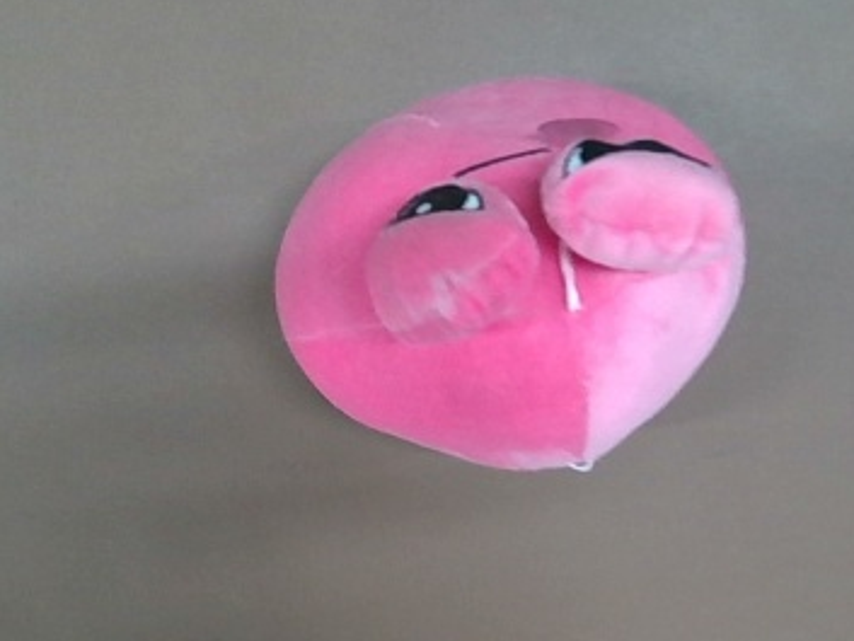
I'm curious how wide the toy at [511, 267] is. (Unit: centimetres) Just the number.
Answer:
16.3
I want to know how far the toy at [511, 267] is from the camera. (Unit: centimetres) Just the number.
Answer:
25.8
